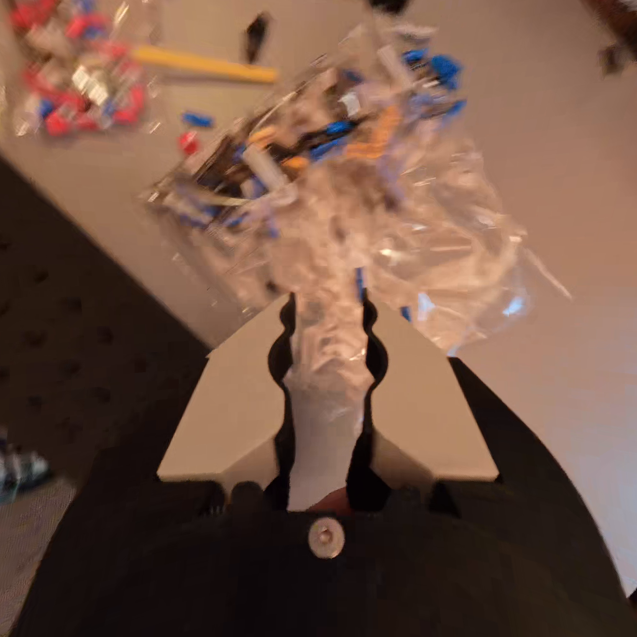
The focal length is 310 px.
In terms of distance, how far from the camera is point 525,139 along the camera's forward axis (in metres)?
0.197

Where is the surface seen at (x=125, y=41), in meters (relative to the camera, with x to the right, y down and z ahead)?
(-0.103, -0.148, 0.173)

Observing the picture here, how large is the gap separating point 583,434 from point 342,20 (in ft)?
1.021

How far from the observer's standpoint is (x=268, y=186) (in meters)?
0.182

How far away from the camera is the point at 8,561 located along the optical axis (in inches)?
33.44

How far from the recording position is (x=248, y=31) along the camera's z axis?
0.175m

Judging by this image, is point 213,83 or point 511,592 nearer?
point 511,592

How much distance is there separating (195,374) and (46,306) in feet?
0.423

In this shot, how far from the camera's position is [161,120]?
0.179 m

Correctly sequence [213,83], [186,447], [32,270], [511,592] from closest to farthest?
[511,592], [186,447], [32,270], [213,83]

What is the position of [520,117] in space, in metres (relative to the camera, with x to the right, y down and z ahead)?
(0.131, -0.129, 0.197)

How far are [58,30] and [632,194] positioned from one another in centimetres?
35.8

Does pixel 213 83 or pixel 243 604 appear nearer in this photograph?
pixel 243 604

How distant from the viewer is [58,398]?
0.164m

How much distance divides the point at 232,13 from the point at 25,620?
0.838ft

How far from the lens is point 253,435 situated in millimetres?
70

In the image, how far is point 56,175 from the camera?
0.178 m

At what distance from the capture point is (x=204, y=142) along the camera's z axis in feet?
0.600

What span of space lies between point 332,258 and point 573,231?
16.5cm

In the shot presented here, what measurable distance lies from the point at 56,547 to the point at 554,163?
28.5cm

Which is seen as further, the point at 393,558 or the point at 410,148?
the point at 410,148

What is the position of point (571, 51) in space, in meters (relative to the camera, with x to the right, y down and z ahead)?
(0.164, -0.172, 0.197)

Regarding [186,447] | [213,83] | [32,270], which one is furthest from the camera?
[213,83]
